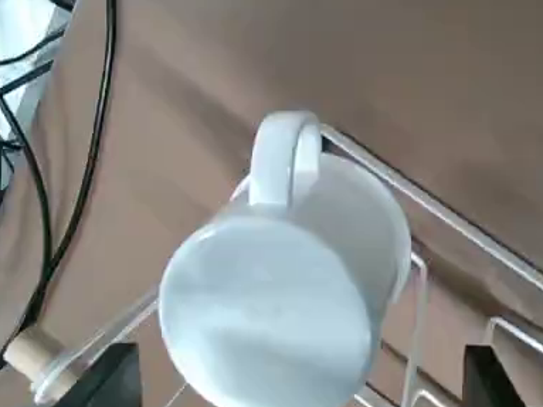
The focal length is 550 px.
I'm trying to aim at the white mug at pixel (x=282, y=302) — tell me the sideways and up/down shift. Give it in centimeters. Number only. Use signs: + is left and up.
+0.6, +1.5
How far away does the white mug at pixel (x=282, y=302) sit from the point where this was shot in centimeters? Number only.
15.3
